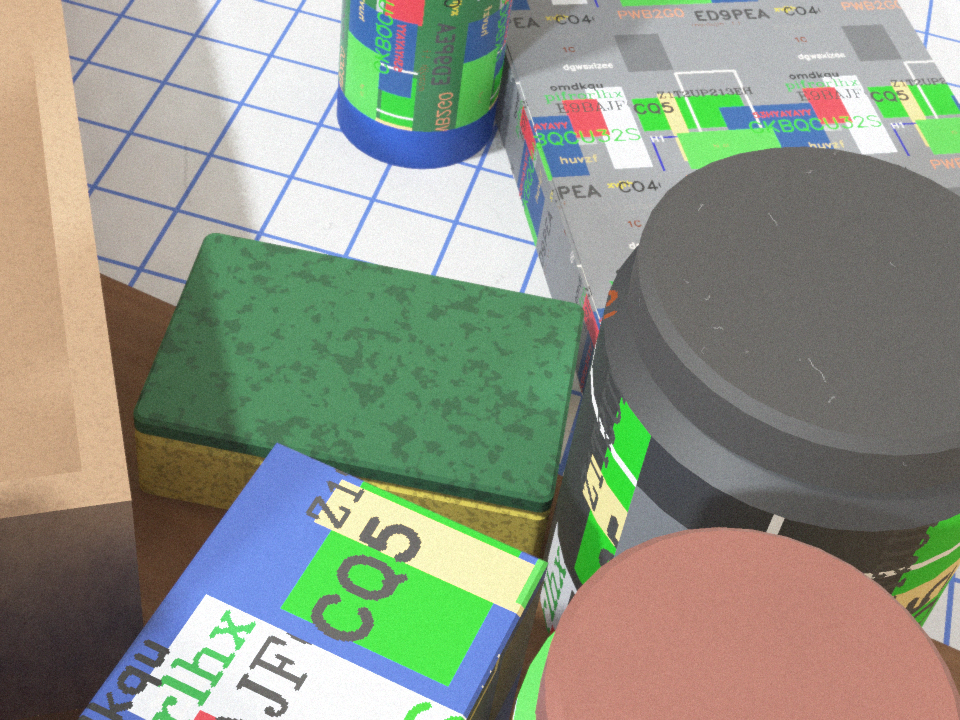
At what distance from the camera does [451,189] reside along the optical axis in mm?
475

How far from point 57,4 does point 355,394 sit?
4.85 inches

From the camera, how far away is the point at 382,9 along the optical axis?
1.442 ft

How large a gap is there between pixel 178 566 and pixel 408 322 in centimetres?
8.2

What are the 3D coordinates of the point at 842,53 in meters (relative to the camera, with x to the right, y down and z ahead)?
(0.114, -0.096, 0.495)

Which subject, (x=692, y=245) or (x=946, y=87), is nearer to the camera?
(x=692, y=245)

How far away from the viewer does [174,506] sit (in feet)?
1.28

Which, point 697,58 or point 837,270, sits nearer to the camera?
point 837,270

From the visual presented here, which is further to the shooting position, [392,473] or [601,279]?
[601,279]

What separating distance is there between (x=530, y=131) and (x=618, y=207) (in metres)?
0.04

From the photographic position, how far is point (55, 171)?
1.162 ft

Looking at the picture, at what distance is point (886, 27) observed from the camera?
507 mm

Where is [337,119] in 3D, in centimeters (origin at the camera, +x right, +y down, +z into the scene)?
(-4.4, -7.5, 49.0)

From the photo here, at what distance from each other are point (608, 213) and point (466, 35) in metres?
0.07

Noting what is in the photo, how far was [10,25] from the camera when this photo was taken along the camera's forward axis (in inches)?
19.59

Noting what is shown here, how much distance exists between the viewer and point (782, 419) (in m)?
0.27

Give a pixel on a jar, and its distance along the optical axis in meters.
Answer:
[778,374], 0.280 meters

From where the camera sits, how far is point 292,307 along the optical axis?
39.5 cm
